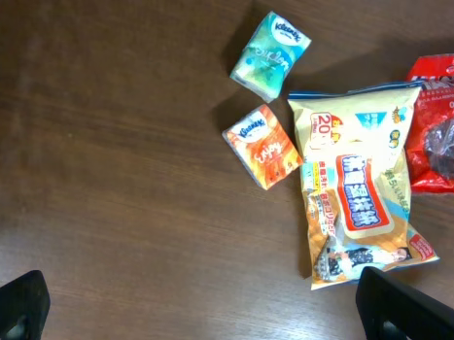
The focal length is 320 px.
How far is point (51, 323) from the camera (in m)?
0.338
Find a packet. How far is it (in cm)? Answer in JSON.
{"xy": [352, 125], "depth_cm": 32.7}
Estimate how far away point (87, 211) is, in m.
0.334
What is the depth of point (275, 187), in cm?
35.7
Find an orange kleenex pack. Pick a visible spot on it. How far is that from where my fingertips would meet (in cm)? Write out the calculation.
Where the fingertips would meet: pixel (202, 287), depth ≈ 9.5 cm
Orange kleenex pack: pixel (257, 137), depth ≈ 32.2 cm
Forward = object depth − fingertip depth = 32.2 − 9.5 = 22.7 cm
Right of the fingertips ≈ 5.4 cm
Down from the fingertips ≈ -7.3 cm
Straight-line distance = √(forward² + right² + down²) = √(22.7² + 5.4² + (-7.3)²) = 24.4 cm
